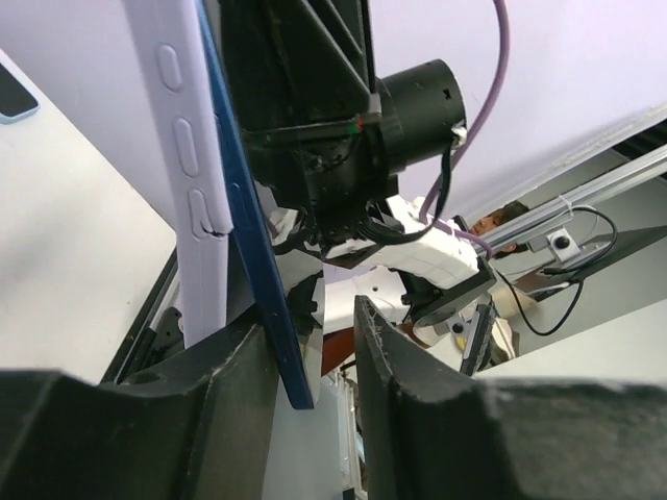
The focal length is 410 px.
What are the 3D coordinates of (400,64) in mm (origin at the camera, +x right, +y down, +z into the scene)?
(112, -307, 656)

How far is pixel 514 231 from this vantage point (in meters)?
0.729

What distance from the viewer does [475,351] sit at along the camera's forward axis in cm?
66.6

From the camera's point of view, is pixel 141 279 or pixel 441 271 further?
pixel 141 279

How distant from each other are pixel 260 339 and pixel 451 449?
0.235 feet

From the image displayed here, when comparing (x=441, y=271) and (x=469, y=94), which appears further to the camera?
(x=469, y=94)

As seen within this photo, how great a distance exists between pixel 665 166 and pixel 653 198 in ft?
9.044

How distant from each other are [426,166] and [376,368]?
71.3 cm

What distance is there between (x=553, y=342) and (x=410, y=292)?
2.402m

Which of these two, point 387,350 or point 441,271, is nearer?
point 387,350

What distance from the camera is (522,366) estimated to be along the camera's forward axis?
2.393m

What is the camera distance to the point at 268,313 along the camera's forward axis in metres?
0.118

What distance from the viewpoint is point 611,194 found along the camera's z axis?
69.0 cm

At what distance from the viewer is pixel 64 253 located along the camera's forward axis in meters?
0.475

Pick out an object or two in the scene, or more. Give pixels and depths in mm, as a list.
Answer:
- case [188,156]: 84 mm

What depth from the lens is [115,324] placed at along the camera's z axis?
494 millimetres

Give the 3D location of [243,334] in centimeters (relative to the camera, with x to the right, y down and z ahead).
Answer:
(-2.2, 2.0, 10.1)

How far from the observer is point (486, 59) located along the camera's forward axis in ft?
2.189
